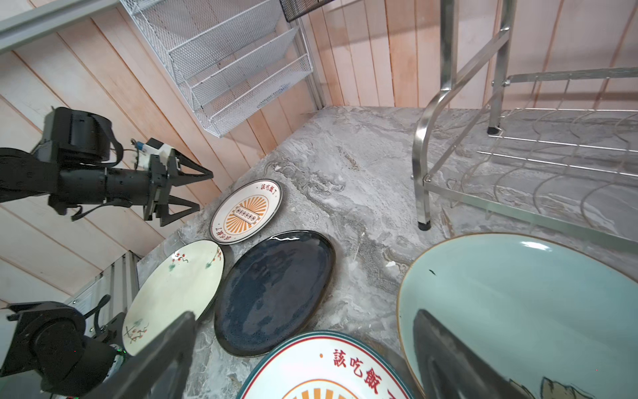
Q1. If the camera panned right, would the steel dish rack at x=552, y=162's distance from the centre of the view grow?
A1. no

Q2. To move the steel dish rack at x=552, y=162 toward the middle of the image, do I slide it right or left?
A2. left

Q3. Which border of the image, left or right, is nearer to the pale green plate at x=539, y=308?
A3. right

